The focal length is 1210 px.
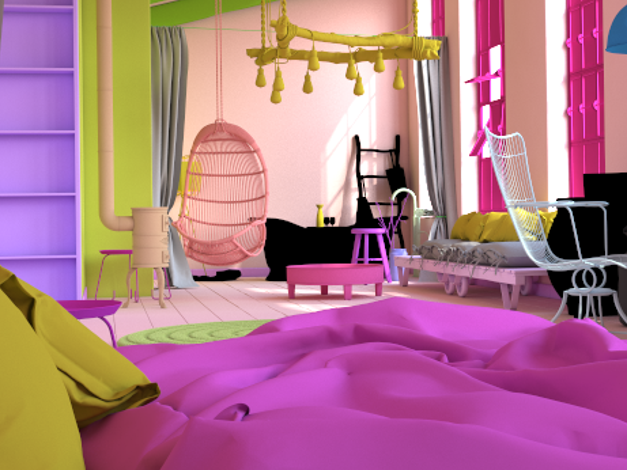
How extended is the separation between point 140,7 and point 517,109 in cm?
367

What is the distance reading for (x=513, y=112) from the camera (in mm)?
11277

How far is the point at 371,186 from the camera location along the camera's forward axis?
15.1 meters

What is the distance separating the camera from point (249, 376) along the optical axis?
8.37 feet

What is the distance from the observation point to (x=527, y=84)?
35.8ft

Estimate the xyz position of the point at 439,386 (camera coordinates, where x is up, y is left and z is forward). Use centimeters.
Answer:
(-30, -25, 236)

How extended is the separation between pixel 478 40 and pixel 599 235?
514cm

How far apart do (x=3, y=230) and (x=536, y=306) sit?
13.7 ft

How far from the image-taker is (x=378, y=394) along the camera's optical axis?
2.32m

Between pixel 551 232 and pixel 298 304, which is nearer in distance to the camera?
pixel 551 232

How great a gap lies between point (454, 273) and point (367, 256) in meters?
2.47

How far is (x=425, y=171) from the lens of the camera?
1329 centimetres

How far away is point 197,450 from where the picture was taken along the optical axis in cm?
179

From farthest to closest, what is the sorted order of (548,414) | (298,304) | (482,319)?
(298,304) > (482,319) > (548,414)

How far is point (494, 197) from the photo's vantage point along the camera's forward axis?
12.6 m

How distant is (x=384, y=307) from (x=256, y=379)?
2.42 ft

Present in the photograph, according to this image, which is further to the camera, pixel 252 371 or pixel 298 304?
pixel 298 304

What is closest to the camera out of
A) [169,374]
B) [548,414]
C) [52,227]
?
[548,414]

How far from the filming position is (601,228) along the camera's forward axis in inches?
326

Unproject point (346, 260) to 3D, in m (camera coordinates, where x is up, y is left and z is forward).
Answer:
(-0.29, -0.38, 13.78)

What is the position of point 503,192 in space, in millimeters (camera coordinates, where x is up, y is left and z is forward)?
(245, -1088, 6851)

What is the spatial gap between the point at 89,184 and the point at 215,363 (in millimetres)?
8814

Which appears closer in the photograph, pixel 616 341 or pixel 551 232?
pixel 616 341
